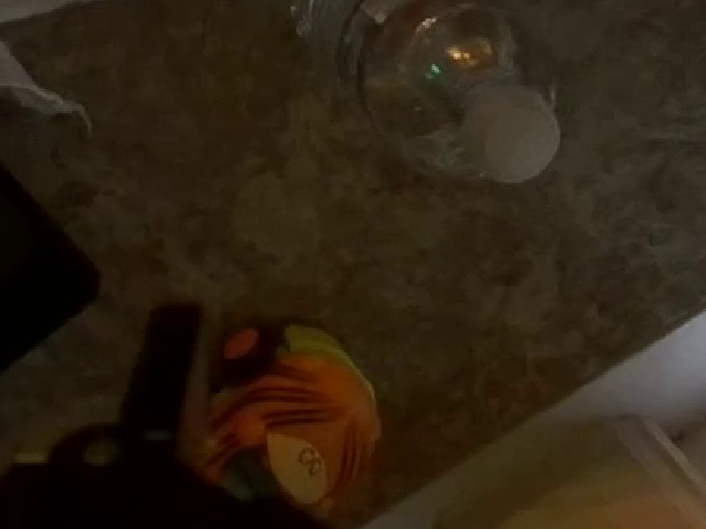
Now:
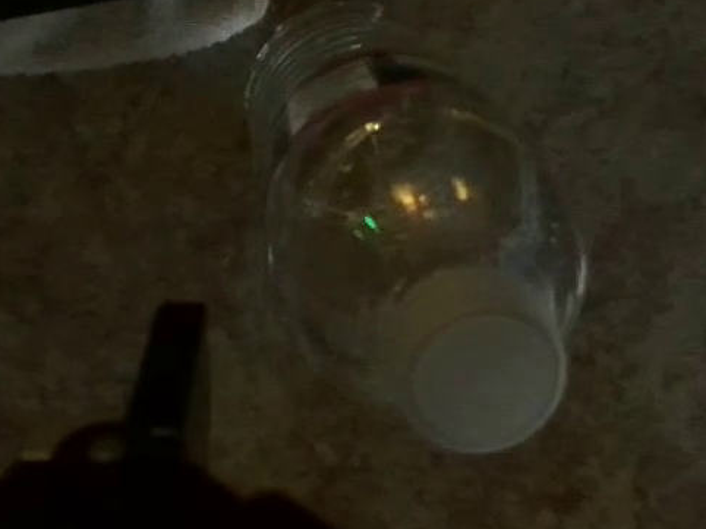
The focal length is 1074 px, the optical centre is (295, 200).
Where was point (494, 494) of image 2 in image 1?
[462, 276]
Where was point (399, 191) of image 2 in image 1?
[451, 51]
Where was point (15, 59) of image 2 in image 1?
out of view
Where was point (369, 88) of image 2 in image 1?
out of view
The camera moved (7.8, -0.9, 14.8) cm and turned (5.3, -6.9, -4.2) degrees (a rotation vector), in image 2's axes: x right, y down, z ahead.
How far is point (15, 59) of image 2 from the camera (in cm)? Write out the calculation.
Match in image 1: out of view, so can't triangulate
Estimated depth ≈ 32.7 cm
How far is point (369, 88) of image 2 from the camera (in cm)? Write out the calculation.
Match in image 1: out of view, so can't triangulate
Estimated depth ≈ 22.1 cm
